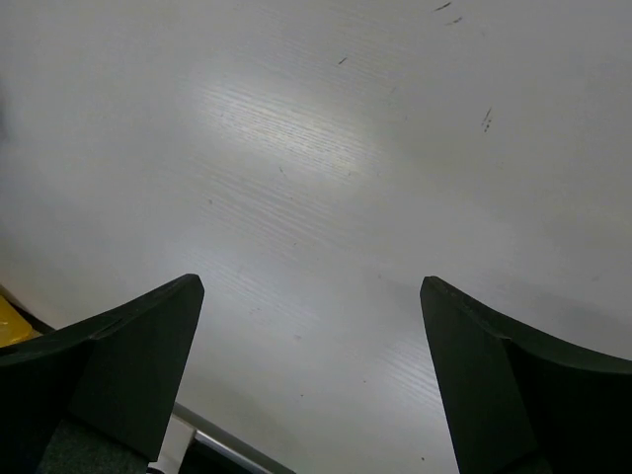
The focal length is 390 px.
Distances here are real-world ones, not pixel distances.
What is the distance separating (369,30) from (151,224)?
0.25m

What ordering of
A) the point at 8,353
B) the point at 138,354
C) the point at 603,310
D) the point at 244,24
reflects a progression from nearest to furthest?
1. the point at 8,353
2. the point at 138,354
3. the point at 603,310
4. the point at 244,24

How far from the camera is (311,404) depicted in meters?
0.33

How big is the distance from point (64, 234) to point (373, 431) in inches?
13.82

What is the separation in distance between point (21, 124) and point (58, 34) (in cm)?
10.0

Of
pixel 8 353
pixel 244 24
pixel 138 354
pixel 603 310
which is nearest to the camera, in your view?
pixel 8 353

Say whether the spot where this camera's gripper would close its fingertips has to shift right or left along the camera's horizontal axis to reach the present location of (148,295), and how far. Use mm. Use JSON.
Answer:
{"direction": "left", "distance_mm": 48}

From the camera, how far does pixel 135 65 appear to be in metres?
0.35

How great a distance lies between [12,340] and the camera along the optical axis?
1.256ft

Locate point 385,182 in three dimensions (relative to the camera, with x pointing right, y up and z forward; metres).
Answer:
(0.047, 0.040, 0.298)

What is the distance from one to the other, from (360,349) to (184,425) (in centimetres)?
18.9

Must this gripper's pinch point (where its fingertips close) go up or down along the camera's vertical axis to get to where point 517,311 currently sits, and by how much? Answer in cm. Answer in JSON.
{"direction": "down", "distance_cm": 3.8}

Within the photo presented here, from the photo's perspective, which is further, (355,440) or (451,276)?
(355,440)

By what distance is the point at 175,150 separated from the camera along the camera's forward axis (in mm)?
344

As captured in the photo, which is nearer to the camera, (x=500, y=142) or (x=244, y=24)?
(x=500, y=142)

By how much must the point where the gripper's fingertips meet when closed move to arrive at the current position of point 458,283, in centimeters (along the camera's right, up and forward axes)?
(10.6, -1.8, 14.2)

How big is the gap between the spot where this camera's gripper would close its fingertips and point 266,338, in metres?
0.21

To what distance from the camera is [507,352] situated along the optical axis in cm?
8.0

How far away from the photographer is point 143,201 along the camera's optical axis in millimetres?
358

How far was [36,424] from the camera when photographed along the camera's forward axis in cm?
6.6

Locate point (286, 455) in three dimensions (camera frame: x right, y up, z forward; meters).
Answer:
(-0.034, -0.198, 0.344)

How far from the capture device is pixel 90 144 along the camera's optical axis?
1.210ft

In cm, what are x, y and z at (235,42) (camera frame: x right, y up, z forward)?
(-7.4, 15.9, 32.0)

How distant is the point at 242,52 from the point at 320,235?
165mm

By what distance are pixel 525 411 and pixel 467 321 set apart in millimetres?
31

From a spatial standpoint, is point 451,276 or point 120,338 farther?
point 451,276

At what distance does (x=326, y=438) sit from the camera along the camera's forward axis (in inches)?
13.06
